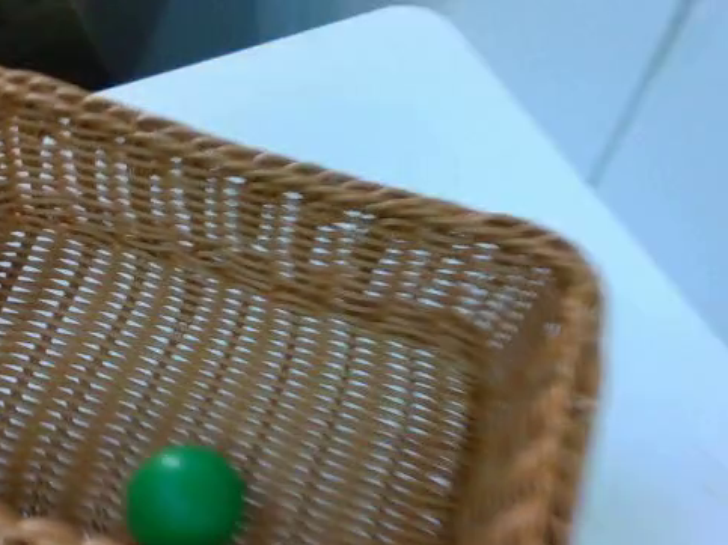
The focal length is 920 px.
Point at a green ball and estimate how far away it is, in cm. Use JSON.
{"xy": [184, 500], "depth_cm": 39.4}
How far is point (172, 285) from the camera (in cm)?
47.0
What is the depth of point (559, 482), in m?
0.326
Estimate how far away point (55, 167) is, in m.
0.432
